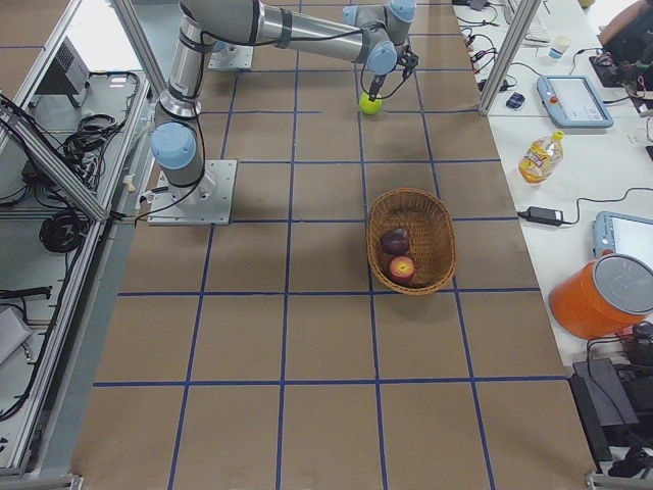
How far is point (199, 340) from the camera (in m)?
1.00
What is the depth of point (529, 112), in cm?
151.8
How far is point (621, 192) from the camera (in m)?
1.31
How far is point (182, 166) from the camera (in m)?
1.05
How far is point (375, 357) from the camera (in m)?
0.97
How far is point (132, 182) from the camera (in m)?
2.25
